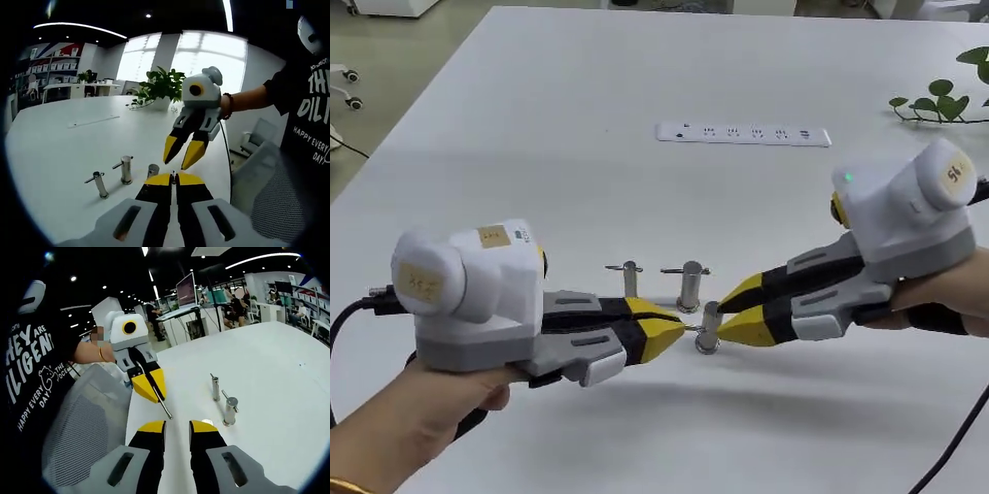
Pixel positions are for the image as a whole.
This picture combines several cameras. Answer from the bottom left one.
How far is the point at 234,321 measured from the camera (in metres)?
1.931

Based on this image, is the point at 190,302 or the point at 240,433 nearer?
the point at 240,433

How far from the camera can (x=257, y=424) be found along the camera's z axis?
0.477 ft

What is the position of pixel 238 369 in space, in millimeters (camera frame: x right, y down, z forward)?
(203, -11, 291)

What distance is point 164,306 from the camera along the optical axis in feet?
14.233

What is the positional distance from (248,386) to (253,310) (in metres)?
3.833

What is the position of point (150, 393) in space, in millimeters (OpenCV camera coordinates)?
(-28, 27, 140)

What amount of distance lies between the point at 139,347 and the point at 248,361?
0.337 metres

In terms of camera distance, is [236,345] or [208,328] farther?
[208,328]

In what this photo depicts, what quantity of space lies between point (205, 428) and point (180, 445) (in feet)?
0.418

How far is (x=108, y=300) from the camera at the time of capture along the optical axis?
2.838 m

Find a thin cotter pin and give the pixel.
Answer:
[164,405]

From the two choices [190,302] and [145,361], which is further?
[190,302]

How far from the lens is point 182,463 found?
0.141 m

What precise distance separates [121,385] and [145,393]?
27.6 centimetres

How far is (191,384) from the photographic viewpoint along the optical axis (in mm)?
309

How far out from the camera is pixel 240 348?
14.88 inches

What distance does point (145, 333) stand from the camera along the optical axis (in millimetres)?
201
